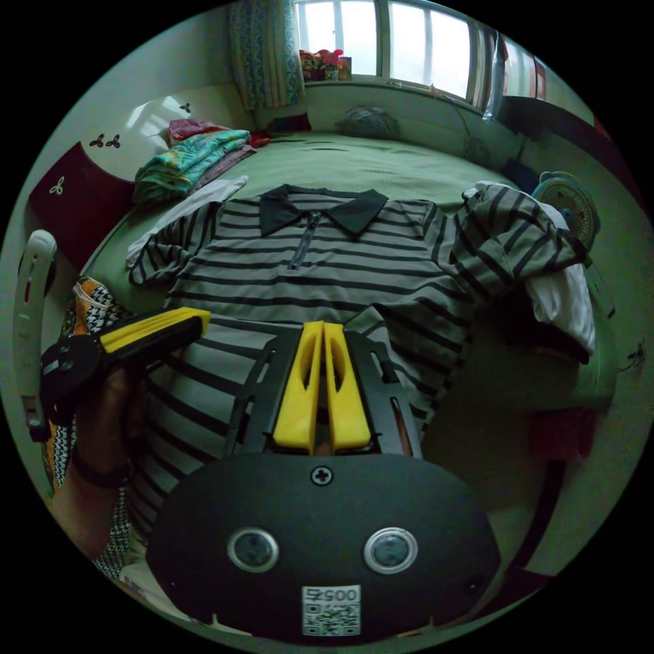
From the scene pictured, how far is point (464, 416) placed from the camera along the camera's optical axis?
0.186 meters

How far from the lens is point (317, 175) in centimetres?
43.2

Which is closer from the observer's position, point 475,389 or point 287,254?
point 475,389

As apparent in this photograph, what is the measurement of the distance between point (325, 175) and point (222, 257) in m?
0.375

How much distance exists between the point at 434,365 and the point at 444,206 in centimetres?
37.7

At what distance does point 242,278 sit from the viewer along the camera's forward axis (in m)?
0.287

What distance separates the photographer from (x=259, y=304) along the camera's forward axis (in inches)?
10.35

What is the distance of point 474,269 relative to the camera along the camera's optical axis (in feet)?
0.631

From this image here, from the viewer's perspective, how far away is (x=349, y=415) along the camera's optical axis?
2.68 inches

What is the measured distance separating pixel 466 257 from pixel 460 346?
14.0 cm

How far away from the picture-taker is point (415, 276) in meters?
0.249

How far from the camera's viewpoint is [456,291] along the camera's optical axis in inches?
8.25

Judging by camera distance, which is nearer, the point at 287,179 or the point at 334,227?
the point at 334,227

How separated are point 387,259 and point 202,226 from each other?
1.267ft

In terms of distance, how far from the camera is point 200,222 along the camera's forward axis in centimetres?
32.2

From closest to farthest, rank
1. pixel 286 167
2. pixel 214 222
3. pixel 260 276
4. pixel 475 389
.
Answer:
pixel 475 389, pixel 260 276, pixel 214 222, pixel 286 167

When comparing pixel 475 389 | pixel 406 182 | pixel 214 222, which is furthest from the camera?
pixel 406 182

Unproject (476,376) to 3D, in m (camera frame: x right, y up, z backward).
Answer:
(0.198, -0.061, -0.204)

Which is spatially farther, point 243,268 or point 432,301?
point 243,268

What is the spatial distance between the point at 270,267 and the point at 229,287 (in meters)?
0.075

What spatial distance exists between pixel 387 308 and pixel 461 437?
18.5cm

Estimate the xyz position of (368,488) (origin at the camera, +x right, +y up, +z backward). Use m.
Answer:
(0.011, -0.044, -0.042)

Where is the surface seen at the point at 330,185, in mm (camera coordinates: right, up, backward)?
(7, 363, -397)
